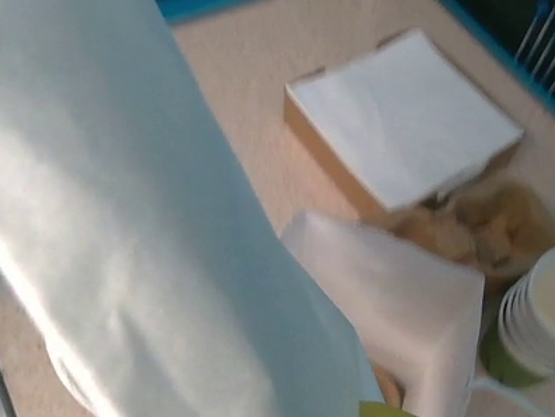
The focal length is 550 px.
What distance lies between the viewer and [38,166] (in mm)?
58

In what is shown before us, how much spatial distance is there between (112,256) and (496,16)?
83.6cm

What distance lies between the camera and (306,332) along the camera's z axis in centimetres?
7.4

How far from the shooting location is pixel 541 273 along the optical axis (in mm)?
399

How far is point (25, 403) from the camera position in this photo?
1.698 ft

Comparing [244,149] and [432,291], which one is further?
[244,149]

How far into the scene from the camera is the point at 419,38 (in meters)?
0.69

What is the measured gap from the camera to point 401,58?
0.67 meters

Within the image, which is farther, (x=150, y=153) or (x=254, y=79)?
(x=254, y=79)

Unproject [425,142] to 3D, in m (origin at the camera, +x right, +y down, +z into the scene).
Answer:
(0.166, -0.074, 0.602)

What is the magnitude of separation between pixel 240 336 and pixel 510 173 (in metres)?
0.67

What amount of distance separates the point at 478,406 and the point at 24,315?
45.2 cm

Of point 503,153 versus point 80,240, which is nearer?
point 80,240

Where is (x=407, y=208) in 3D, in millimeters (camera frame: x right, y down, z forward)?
(127, 0, 529)

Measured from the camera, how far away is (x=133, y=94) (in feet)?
0.22

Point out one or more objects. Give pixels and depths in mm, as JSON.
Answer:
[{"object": "white bag", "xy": [105, 235], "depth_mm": 59}]

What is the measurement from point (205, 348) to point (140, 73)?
34 mm

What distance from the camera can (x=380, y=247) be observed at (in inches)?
12.56
